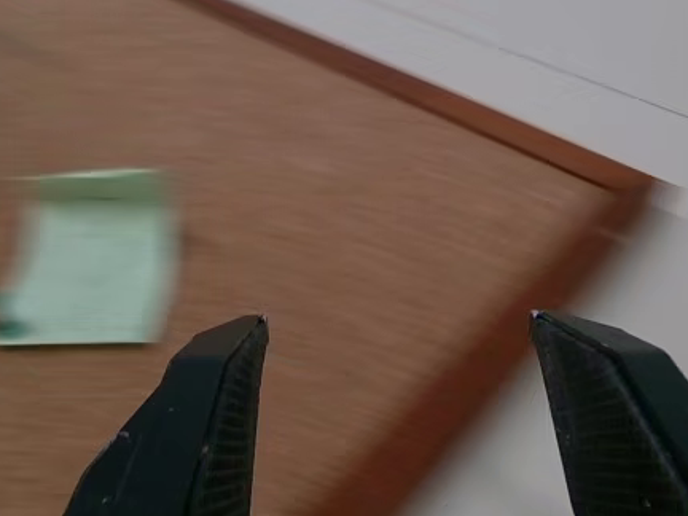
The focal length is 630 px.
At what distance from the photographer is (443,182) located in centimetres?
24.4

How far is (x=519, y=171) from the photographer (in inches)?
9.80

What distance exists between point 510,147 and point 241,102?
0.395 feet

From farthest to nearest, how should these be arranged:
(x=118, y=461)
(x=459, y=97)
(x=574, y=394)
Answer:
(x=459, y=97)
(x=574, y=394)
(x=118, y=461)

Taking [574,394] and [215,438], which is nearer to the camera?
[215,438]

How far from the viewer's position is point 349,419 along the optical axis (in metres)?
0.171

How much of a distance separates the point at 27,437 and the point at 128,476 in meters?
0.125

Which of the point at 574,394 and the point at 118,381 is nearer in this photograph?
the point at 574,394

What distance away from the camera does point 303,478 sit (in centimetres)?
15.9

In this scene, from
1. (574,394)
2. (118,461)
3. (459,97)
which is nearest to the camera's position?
(118,461)

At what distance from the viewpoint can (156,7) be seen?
14.07 inches

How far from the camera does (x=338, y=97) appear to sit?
0.947 ft

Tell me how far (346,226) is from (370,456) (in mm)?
90

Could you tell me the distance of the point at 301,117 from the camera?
0.277m

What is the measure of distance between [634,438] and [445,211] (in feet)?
0.551

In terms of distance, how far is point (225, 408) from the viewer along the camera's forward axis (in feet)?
0.238

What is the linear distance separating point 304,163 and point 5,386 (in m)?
0.134

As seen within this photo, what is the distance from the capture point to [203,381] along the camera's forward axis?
74 millimetres

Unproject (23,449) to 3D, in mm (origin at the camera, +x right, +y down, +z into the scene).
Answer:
(-86, 51, 164)

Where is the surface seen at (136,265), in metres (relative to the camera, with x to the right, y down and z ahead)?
(-0.071, 0.003, 0.212)

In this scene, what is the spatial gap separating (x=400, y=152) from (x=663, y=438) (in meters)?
0.203

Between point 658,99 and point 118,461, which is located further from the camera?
point 658,99

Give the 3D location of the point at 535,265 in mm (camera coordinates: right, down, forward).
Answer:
(65, 3, 212)
